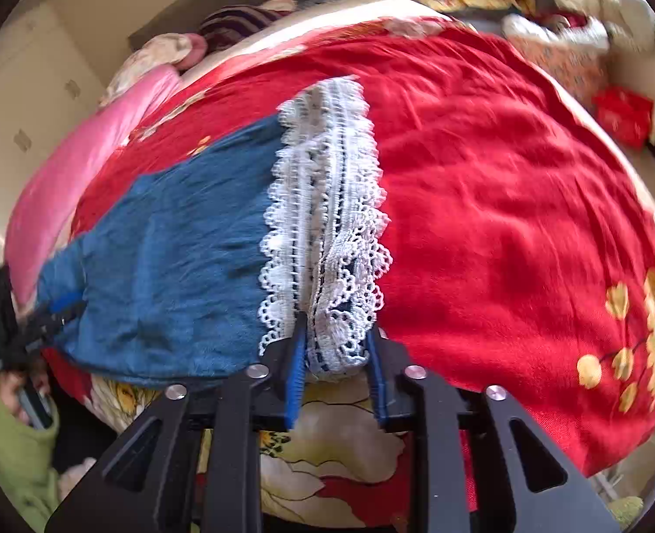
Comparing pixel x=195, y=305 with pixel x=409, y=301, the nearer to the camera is pixel x=409, y=301.
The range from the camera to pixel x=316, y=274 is 123 millimeters.
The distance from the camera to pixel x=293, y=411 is 69 millimeters.
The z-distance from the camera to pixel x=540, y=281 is 94 millimeters.
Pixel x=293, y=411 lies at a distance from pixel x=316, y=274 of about 66 millimeters.
